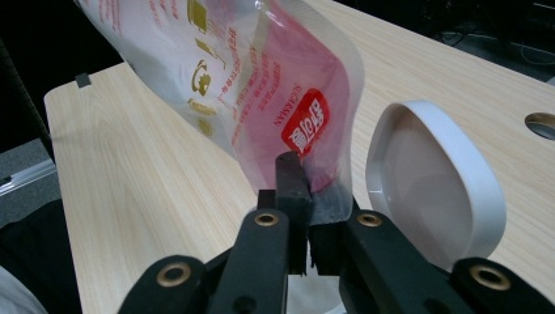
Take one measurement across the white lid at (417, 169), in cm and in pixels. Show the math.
Real size ≈ 7.5 cm
Opposite edges: (375, 127), (495, 247)
Apparent size = √((495 − 375)² + (247 − 127)²) = 170 px
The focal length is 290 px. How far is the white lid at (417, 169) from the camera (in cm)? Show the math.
Depth = focal length × real size / apparent size = 290 × 7.5 / 170 = 12.8 cm
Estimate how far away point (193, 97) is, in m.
0.169
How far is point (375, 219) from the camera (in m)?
0.075
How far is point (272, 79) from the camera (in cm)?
11.4
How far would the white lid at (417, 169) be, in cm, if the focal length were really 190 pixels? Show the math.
Depth = focal length × real size / apparent size = 190 × 7.5 / 170 = 8.4 cm
